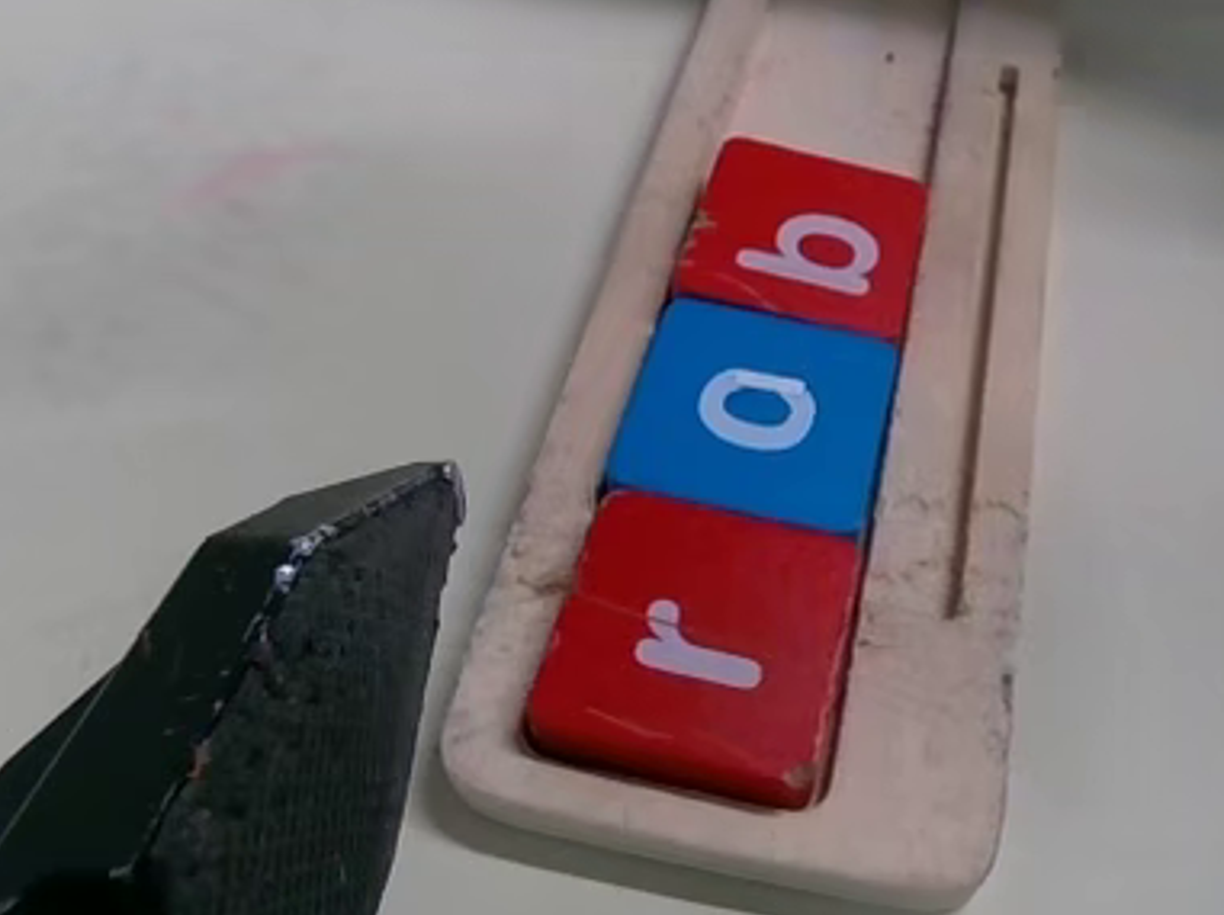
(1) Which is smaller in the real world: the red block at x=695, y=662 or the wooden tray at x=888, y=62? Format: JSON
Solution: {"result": "red block"}
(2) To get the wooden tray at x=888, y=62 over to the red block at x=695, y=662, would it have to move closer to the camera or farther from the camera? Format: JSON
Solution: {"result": "closer"}
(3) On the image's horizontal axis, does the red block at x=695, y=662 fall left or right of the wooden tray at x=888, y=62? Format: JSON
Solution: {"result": "left"}
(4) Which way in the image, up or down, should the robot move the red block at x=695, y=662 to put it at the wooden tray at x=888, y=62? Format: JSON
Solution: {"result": "up"}
